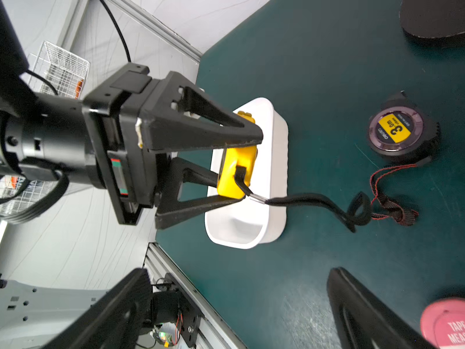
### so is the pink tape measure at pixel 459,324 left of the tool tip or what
nope

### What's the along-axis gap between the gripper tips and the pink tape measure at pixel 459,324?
0.030 meters

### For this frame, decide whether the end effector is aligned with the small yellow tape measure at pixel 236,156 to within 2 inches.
yep

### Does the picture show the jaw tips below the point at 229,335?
nope

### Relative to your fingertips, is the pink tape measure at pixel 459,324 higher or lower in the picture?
lower

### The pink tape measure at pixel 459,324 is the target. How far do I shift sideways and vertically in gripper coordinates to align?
right: 0.186 meters, down: 0.090 meters

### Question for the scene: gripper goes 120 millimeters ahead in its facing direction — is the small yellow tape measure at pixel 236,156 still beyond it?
nope

